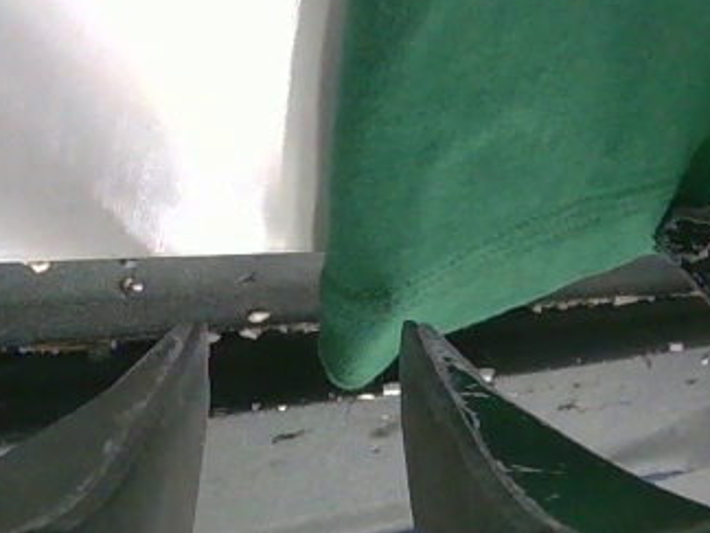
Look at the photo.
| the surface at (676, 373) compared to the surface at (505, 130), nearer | The surface at (505, 130) |
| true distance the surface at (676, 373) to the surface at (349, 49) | 18.1 centimetres |
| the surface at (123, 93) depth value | 12.5 centimetres |
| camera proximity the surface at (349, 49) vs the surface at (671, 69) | The surface at (349, 49) |
